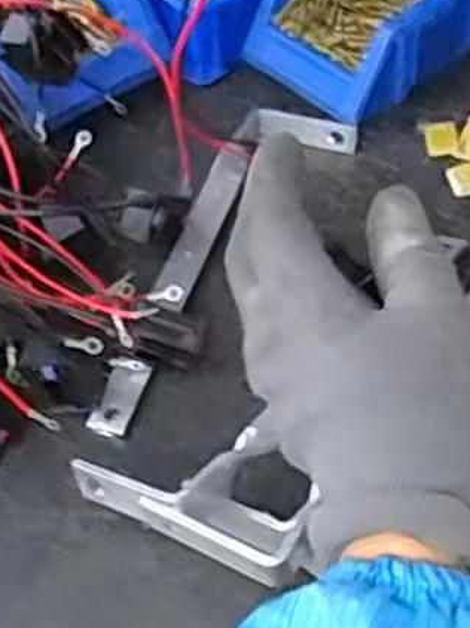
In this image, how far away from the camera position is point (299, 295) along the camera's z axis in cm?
33.3

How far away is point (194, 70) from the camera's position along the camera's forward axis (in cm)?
69.1

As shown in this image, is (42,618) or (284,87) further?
(284,87)

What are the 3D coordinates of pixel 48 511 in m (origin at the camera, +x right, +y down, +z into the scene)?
(-0.089, 0.094, 0.490)

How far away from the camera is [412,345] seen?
0.319 metres

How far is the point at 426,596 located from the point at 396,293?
9.8cm

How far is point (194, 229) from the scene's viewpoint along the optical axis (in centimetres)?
60.4

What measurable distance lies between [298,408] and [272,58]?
0.393 m

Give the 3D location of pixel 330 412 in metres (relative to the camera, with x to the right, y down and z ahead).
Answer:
(0.031, 0.031, 0.323)

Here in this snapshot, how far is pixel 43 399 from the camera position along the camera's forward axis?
516 mm

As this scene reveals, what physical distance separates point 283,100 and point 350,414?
1.321 ft

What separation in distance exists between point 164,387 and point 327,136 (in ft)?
0.687

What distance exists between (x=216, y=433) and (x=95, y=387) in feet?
0.224

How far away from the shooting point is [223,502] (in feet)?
1.495

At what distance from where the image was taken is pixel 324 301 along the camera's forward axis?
33.0 cm

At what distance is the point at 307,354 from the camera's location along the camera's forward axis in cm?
32.9

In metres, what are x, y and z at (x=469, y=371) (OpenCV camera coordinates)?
(0.075, 0.018, 0.321)

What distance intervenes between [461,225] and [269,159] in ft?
0.845

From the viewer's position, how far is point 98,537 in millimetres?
479
